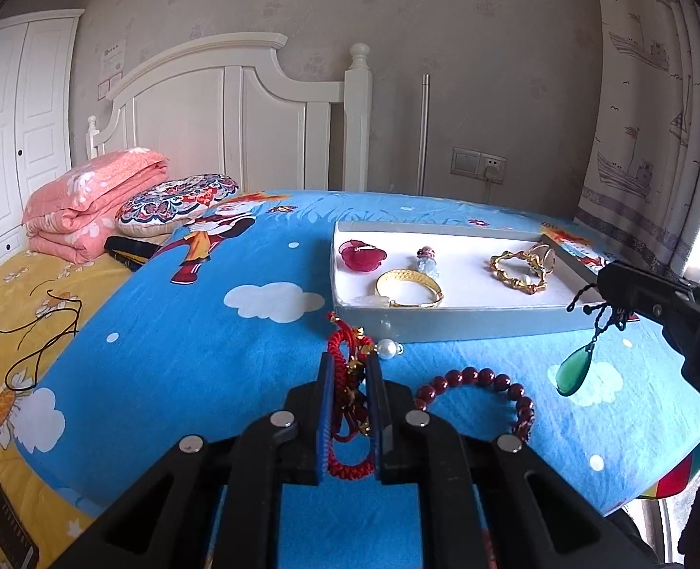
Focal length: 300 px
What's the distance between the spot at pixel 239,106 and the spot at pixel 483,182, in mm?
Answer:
Roughly 852 millimeters in a straight line.
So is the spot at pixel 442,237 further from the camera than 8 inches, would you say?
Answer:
Yes
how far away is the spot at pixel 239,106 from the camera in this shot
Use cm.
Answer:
The depth is 84.6 centimeters.
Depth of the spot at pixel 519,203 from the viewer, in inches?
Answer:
The spot at pixel 519,203 sits about 32.8 inches away.
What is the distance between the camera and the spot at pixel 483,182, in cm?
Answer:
Maybe 84.0 centimeters.
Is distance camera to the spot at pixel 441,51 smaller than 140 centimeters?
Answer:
Yes
